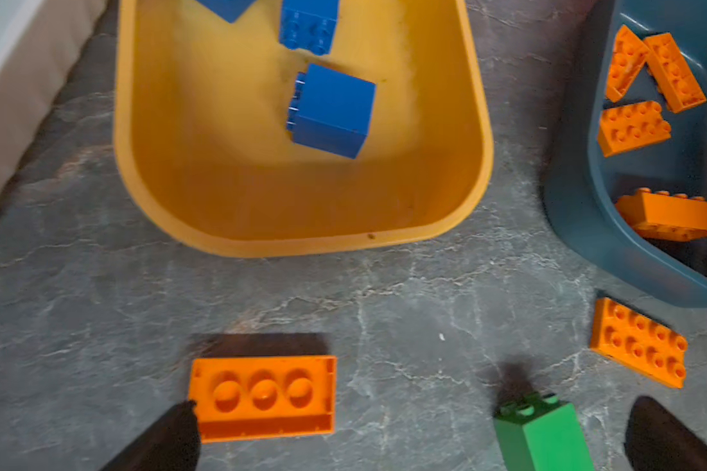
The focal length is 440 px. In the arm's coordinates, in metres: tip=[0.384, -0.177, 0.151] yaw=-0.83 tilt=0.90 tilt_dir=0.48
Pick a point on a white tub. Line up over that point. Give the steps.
White tub: at (1, 129)
Where the gripper would land: (324, 398)
Error right in the picture: about -0.142 m
Error up in the picture: about 0.096 m
Picture right, in the arm's axes = (cos(yaw), sin(yaw)) = (cos(-0.83), sin(-0.83)) = (0.675, -0.738)
Picture up, in the arm's axes = (-sin(yaw), cos(yaw)) = (0.738, 0.675)
Move = error right * picture right + error up * picture up = -0.142 * (0.675, -0.738) + 0.096 * (0.738, 0.675) = (-0.025, 0.170) m
Target = tip + move = (0.384, -0.177) + (-0.025, 0.170) = (0.359, -0.007) m
Length of the move = sqrt((-0.025)^2 + 0.170^2) = 0.172 m
Lined up already (within 0.02 m)? 0.172 >= 0.02, so no
